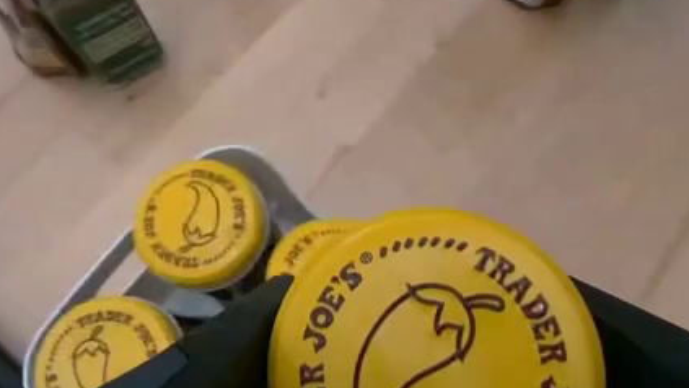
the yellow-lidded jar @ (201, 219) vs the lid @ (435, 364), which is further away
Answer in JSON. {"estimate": "yellow-lidded jar"}
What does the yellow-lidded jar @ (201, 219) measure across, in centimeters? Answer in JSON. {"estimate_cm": 4.7}
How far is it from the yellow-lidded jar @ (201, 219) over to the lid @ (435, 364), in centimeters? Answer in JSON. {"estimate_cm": 13.6}
